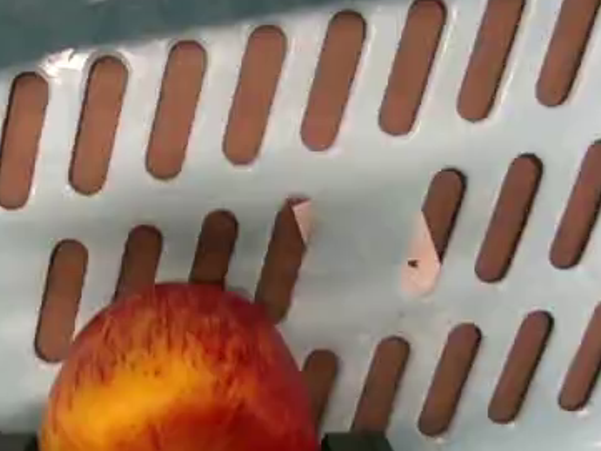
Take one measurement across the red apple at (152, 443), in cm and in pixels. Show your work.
True size ≈ 5.8 cm
Opposite edges: (40, 443), (317, 443)
Size in pixels = 317 - 40 = 277 px
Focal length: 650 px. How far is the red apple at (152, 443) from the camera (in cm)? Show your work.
Depth = focal length × true size / size in pixels = 650 × 5.8 / 277 = 13.6 cm
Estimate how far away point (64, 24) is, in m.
0.168
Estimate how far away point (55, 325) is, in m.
0.188
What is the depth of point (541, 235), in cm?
18.5
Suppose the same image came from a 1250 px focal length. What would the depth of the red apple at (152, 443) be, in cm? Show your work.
Depth = focal length × true size / size in pixels = 1250 × 5.8 / 277 = 26.2 cm
